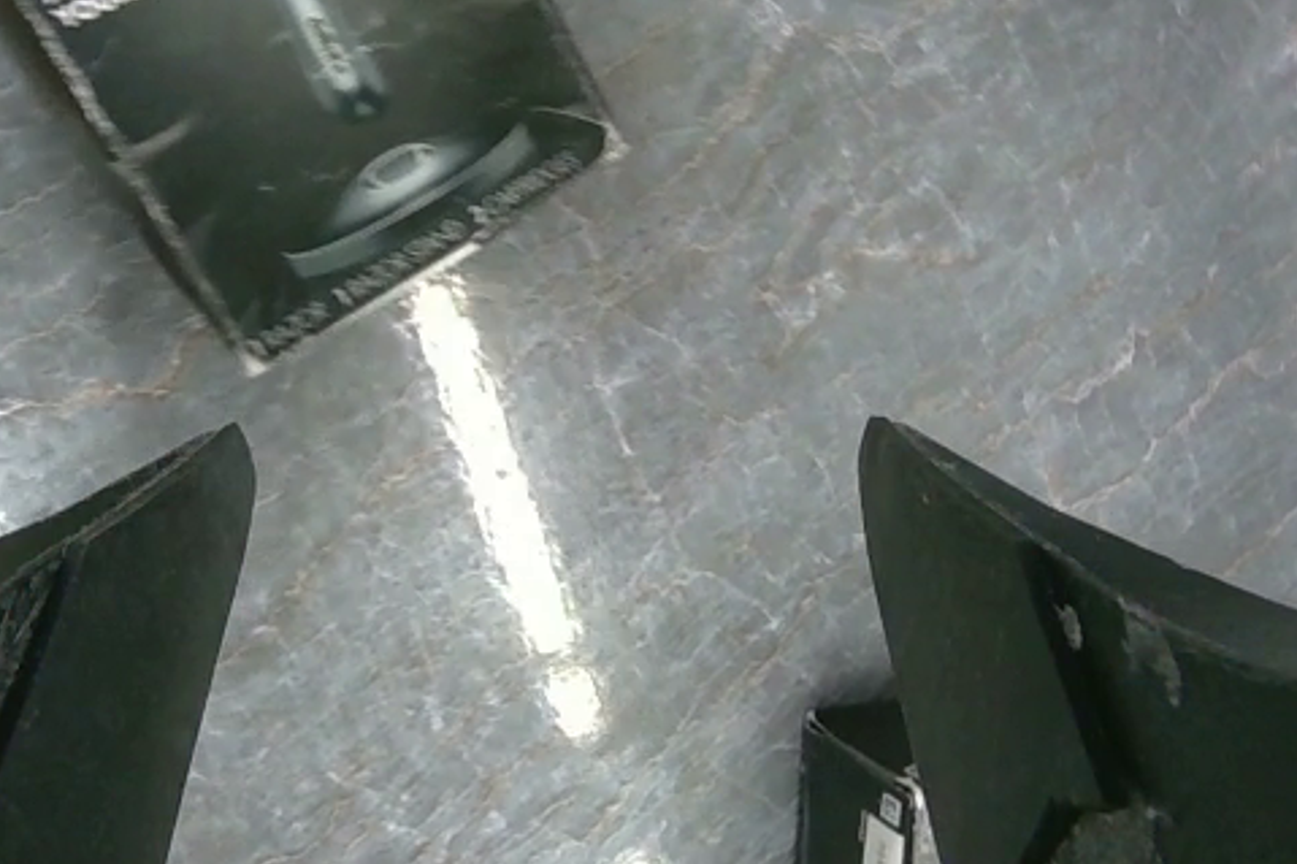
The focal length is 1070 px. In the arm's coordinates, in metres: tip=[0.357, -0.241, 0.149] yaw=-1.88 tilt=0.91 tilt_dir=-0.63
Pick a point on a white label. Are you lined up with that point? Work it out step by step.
White label: pixel (875, 859)
Spot straight below the gripper: (358, 378)
Offset right in the image ≈ 0.140 m
Offset up in the image ≈ -0.141 m
Image right, in the arm's axes = (cos(yaw), sin(yaw)) = (cos(-1.88), sin(-1.88)) = (-0.304, -0.953)
Image up, in the arm's axes = (-sin(yaw), cos(yaw)) = (0.953, -0.304)
Move = offset right × image right + offset up × image up = 0.140 × (-0.304, -0.953) + (-0.141) × (0.953, -0.304) = (-0.177, -0.091) m
New position = tip + move = (0.357, -0.241) + (-0.177, -0.091) = (0.180, -0.332) m
Distance to move = √((-0.177)² + (-0.091)²) = 0.199 m
Lined up (within 0.02 m)? 0.199 ≥ 0.02, so no
